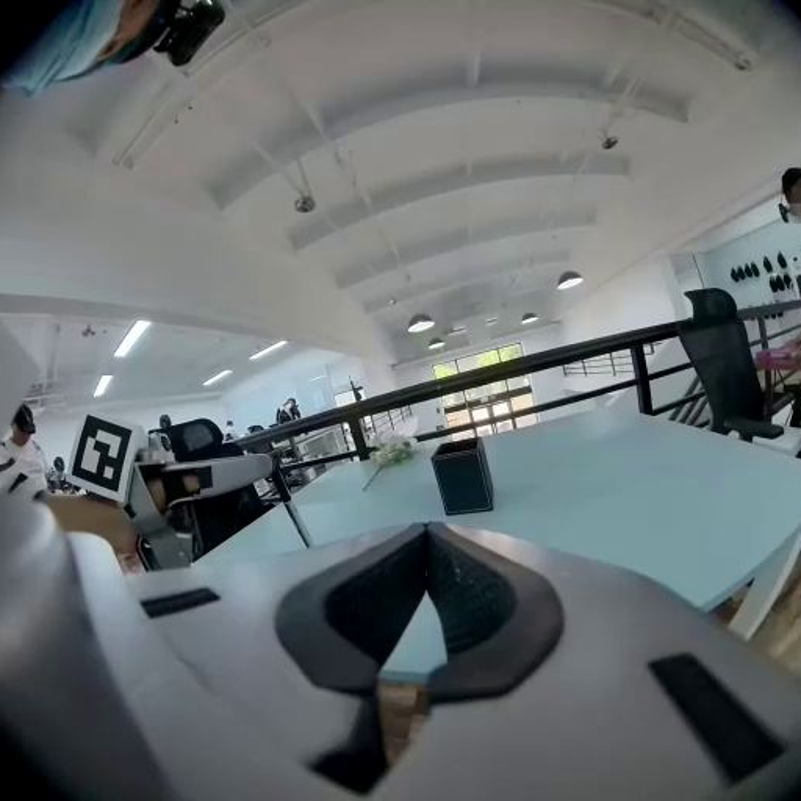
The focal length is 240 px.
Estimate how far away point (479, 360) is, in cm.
707.0
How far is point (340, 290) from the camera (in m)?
4.862
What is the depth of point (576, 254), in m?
4.957
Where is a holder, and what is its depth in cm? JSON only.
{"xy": [463, 474], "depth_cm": 40.7}
